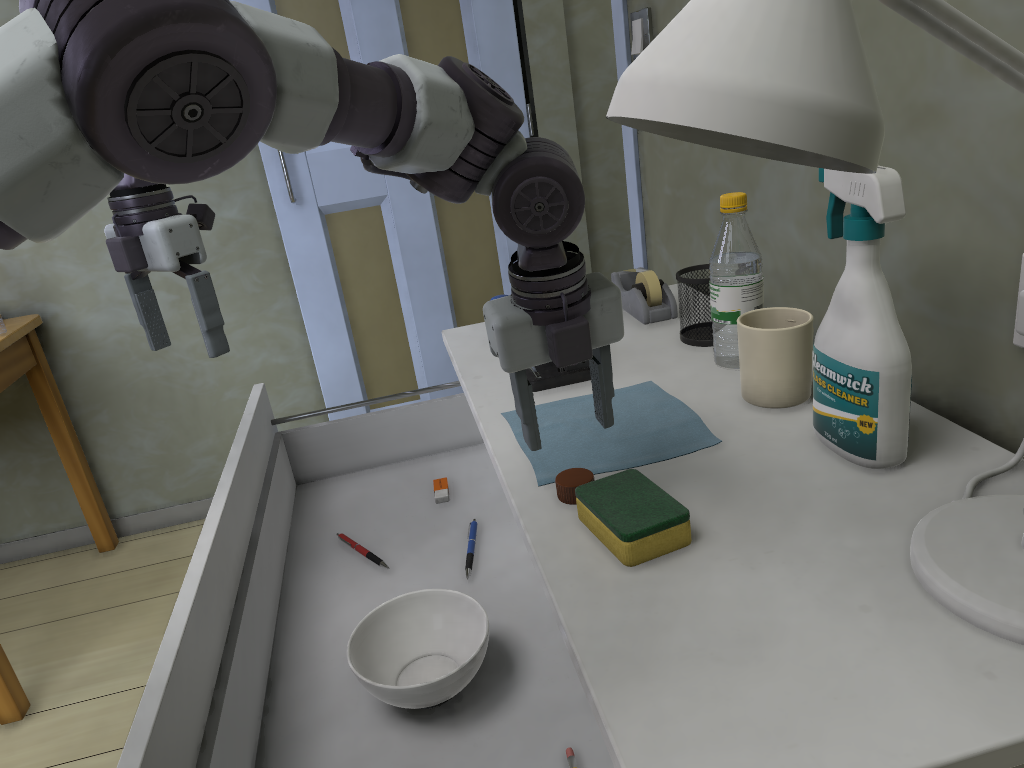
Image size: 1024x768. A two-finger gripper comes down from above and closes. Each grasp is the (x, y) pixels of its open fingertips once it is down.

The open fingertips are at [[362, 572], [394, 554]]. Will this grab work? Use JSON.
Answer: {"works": false, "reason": "off_balance"}

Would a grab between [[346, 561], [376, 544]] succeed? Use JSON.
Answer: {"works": true}

